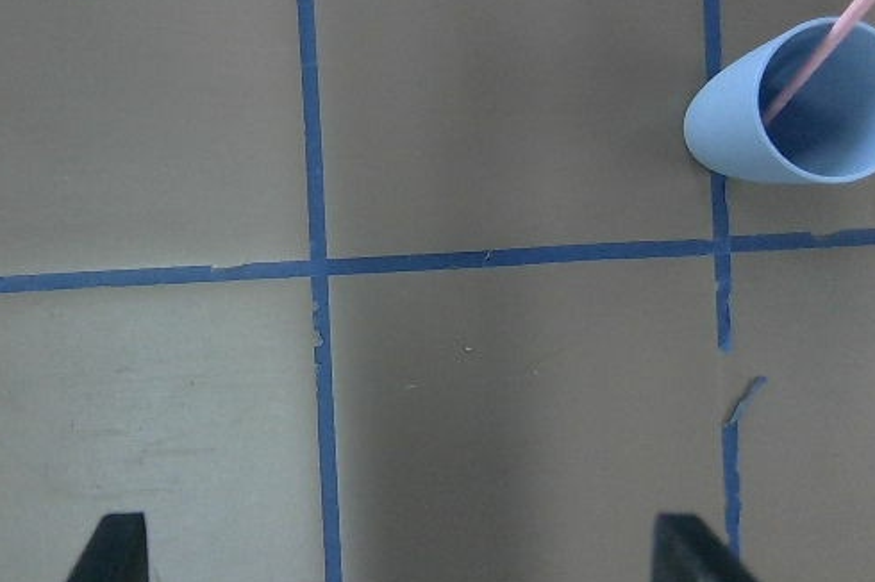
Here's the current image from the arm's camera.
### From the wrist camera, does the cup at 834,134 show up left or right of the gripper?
right

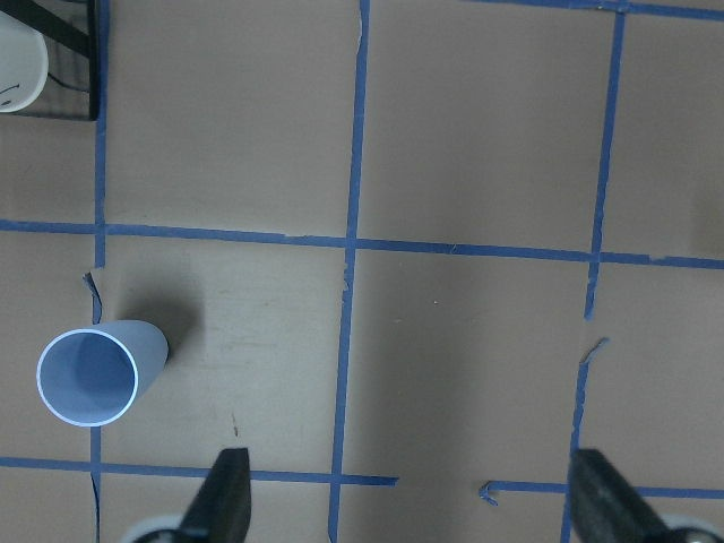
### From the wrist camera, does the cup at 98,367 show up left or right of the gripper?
left

